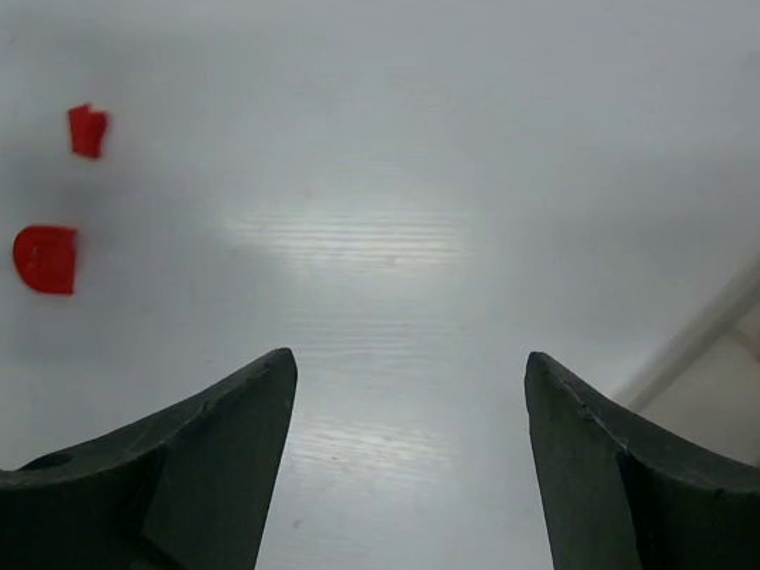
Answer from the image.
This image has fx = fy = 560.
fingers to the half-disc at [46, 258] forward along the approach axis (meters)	0.182
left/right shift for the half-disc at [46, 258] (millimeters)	left 262
